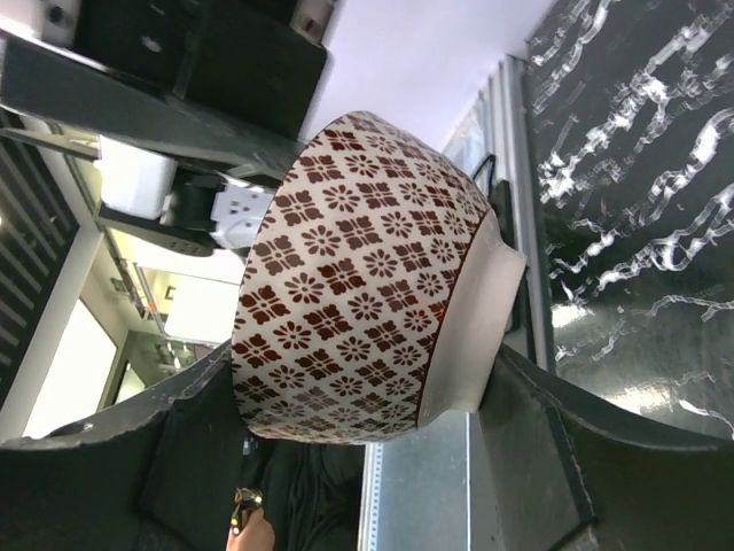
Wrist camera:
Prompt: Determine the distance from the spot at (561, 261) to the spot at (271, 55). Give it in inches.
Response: 13.9 inches

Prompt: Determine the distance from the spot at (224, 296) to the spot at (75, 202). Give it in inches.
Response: 53.0 inches

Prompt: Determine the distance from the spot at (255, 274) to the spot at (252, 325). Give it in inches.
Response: 0.5 inches

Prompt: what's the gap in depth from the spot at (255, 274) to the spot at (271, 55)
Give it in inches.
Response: 2.5 inches

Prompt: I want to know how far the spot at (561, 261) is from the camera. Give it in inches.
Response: 17.1 inches

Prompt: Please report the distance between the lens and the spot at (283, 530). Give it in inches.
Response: 40.8 inches

